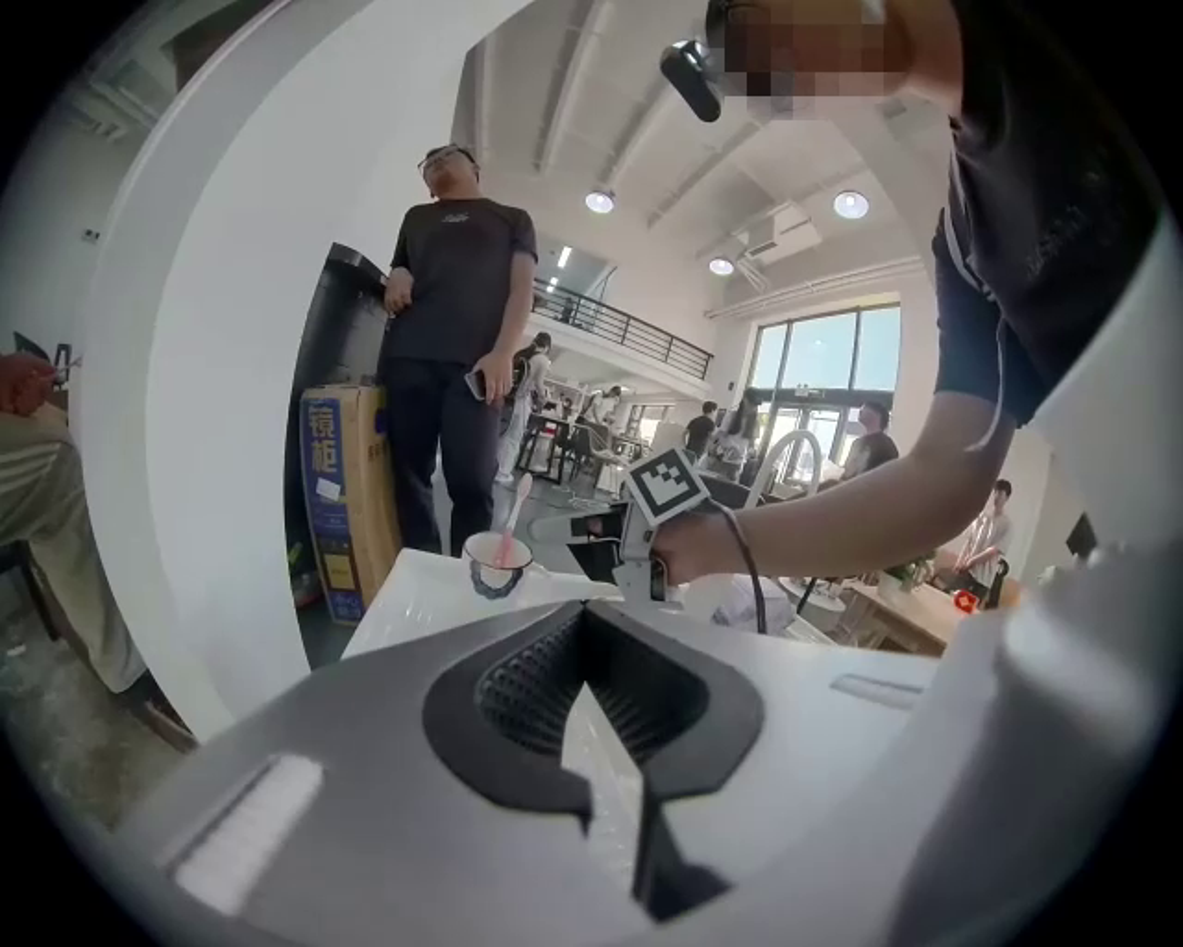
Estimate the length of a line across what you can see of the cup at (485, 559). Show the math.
Real size: about 6.7 cm
Edges: (464, 548), (521, 580)
Apparent size = sqrt((521 - 464)^2 + (580 - 548)^2) = 65 px
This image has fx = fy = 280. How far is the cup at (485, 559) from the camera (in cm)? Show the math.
Distance = focal length * real size / apparent size = 280 * 6.7 / 65 = 28.9 cm
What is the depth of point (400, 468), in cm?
77.3
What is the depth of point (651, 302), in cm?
550.4
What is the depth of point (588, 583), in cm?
40.5
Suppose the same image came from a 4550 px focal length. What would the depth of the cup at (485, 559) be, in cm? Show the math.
Distance = focal length * real size / apparent size = 4550 * 6.7 / 65 = 469.0 cm
